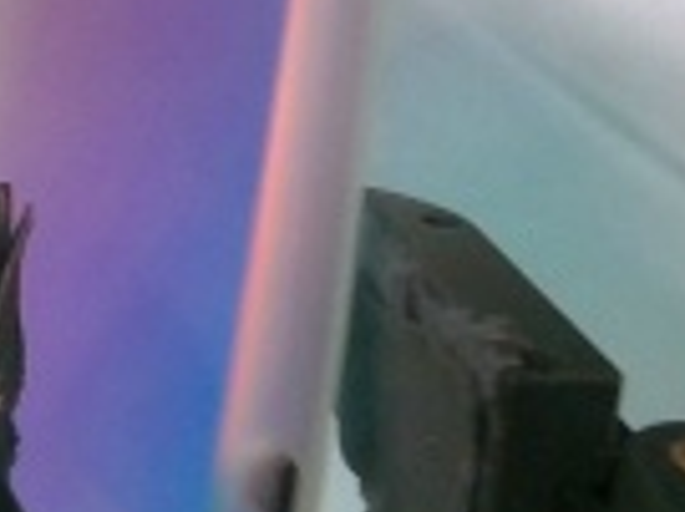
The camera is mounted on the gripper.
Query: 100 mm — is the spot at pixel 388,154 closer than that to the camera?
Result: nope
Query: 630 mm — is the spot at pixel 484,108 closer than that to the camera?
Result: yep
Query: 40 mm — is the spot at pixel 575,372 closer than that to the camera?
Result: nope
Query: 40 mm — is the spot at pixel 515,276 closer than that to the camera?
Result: nope
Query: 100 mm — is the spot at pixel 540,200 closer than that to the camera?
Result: nope
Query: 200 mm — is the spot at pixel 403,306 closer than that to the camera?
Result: yep
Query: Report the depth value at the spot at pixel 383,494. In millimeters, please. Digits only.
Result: 94
